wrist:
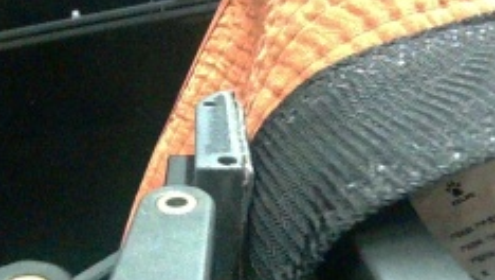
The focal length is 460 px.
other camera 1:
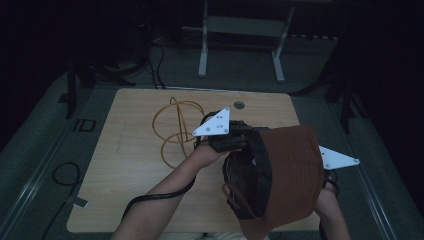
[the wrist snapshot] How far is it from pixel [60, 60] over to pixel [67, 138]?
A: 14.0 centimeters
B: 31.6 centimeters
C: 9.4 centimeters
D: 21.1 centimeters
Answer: D
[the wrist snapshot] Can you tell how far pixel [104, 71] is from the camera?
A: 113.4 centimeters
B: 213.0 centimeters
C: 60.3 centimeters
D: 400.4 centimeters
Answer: A
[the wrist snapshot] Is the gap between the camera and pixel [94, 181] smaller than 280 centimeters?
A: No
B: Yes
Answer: B
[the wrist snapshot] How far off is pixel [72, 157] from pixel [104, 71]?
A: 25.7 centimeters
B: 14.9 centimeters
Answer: A
